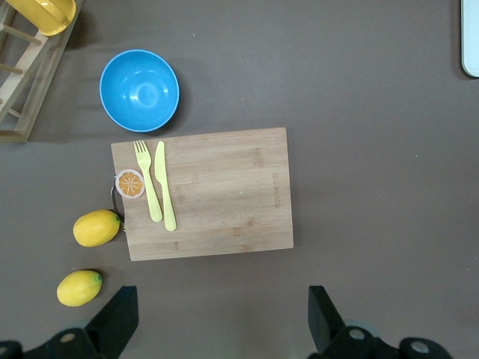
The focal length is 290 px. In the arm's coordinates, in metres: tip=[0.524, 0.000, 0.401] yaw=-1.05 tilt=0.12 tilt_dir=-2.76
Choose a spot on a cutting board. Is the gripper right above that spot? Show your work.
Cutting board: pixel (228, 177)
Spot straight below the gripper: (239, 172)
Offset right in the image ≈ -0.022 m
Offset up in the image ≈ -0.010 m
Image right, in the arm's axes = (cos(yaw), sin(yaw)) = (cos(-1.05), sin(-1.05)) = (0.498, -0.867)
Image up, in the arm's axes = (-sin(yaw), cos(yaw)) = (0.867, 0.498)
Move = offset right * image right + offset up * image up = -0.022 * (0.498, -0.867) + (-0.010) * (0.867, 0.498) = (-0.020, 0.014) m
Goal = tip + move = (0.524, 0.000) + (-0.020, 0.014) = (0.504, 0.014) m
Length of the move = sqrt((-0.020)^2 + 0.014^2) = 0.024 m
Lined up (within 0.02 m)? 0.024 >= 0.02, so no
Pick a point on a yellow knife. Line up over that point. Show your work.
Yellow knife: pixel (160, 164)
Spot straight below the gripper: (239, 172)
Offset right in the image ≈ -0.149 m
Offset up in the image ≈ 0.019 m
Image right, in the arm's axes = (cos(yaw), sin(yaw)) = (cos(-1.05), sin(-1.05)) = (0.498, -0.867)
Image up, in the arm's axes = (-sin(yaw), cos(yaw)) = (0.867, 0.498)
Move = offset right * image right + offset up * image up = -0.149 * (0.498, -0.867) + 0.019 * (0.867, 0.498) = (-0.058, 0.139) m
Goal = tip + move = (0.524, 0.000) + (-0.058, 0.139) = (0.466, 0.139) m
Length of the move = sqrt((-0.058)^2 + 0.139^2) = 0.151 m
Lined up to begin with (within 0.02 m)? 0.151 >= 0.02, so no
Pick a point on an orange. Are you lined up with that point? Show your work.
Orange: pixel (129, 182)
Spot straight below the gripper: (239, 172)
Offset right in the image ≈ -0.213 m
Offset up in the image ≈ -0.015 m
Image right, in the arm's axes = (cos(yaw), sin(yaw)) = (cos(-1.05), sin(-1.05)) = (0.498, -0.867)
Image up, in the arm's axes = (-sin(yaw), cos(yaw)) = (0.867, 0.498)
Move = offset right * image right + offset up * image up = -0.213 * (0.498, -0.867) + (-0.015) * (0.867, 0.498) = (-0.119, 0.177) m
Goal = tip + move = (0.524, 0.000) + (-0.119, 0.177) = (0.405, 0.177) m
Length of the move = sqrt((-0.119)^2 + 0.177^2) = 0.213 m
Lined up (within 0.02 m)? 0.213 >= 0.02, so no
